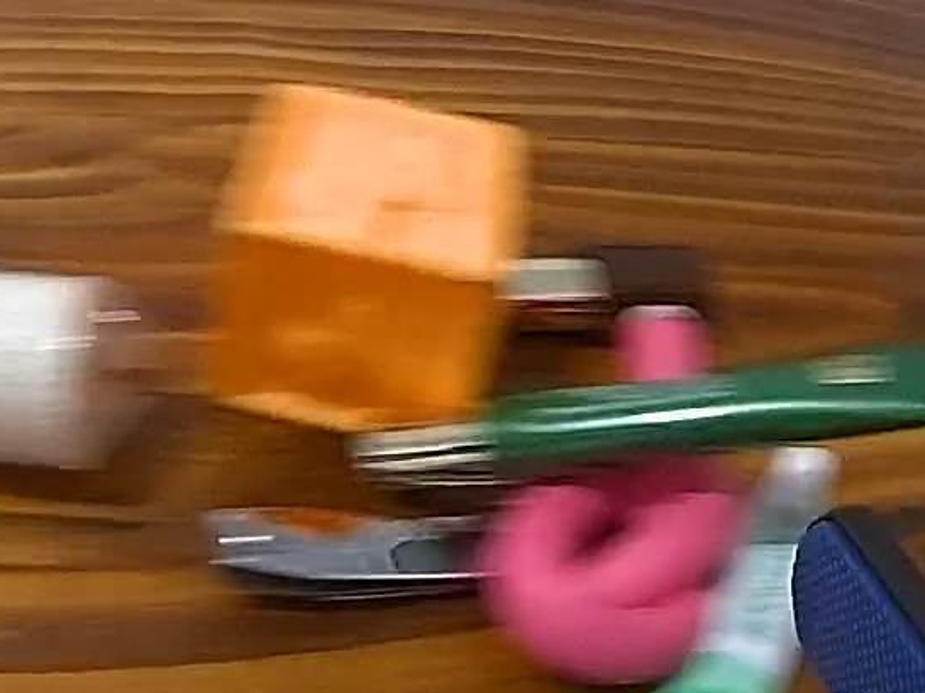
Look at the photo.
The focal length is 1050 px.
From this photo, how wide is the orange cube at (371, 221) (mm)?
roughly 55 mm
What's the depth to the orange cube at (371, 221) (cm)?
About 21 cm.
